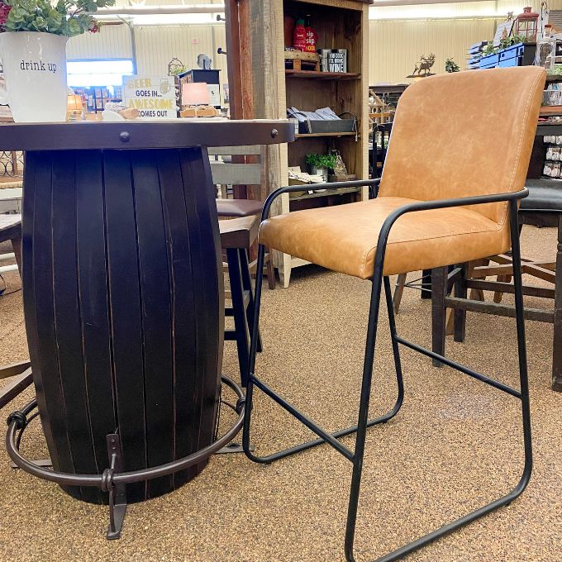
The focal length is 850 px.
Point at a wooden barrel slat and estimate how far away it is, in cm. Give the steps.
Pixel: (125, 307)
Edges: (115, 150), (132, 500)
Size in the image = sqrt((132 - 115)^2 + (500 - 150)^2) = 350 px
True size ≈ 94.9 cm
Distance from the camera = focal length * true size / size in the image = 850 * 94.9 / 350 = 230.5 cm
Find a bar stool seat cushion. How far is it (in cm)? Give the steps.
Pixel: (406, 239)
Edges: (259, 236), (507, 236)
Size in the image = 507 - 259 = 248 px
True size ≈ 67.0 cm
Distance from the camera = focal length * true size / size in the image = 850 * 67.0 / 248 = 229.6 cm
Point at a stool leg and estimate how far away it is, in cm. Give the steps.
Pixel: (362, 414)
Edges: (350, 560), (377, 268)
Size in the image = sqrt((377 - 350)^2 + (560 - 268)^2) = 293 px
True size ≈ 74.7 cm
Distance from the camera = focal length * true size / size in the image = 850 * 74.7 / 293 = 216.7 cm
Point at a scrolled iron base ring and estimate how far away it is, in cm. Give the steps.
Pixel: (110, 473)
Edges: (17, 466), (239, 431)
Size in the image = sqrt((239 - 17)^2 + (466 - 431)^2) = 225 px
True size ≈ 63.7 cm
Distance from the camera = focal length * true size / size in the image = 850 * 63.7 / 225 = 240.6 cm
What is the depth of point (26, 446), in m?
2.861
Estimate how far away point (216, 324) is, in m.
2.472
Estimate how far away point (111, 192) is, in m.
2.231
